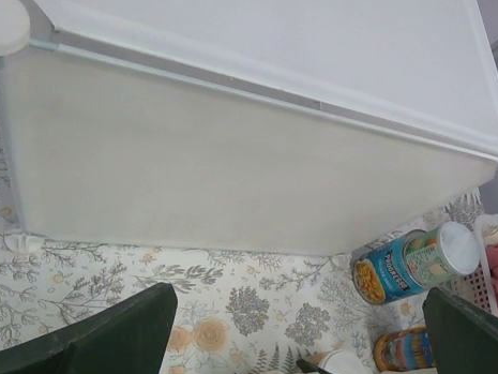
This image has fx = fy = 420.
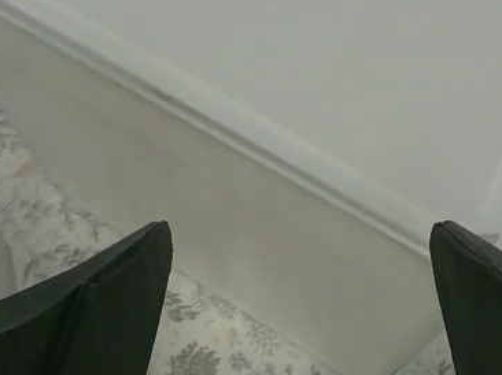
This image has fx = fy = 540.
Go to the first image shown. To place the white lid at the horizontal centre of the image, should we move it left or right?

left

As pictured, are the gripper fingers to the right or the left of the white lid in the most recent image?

left

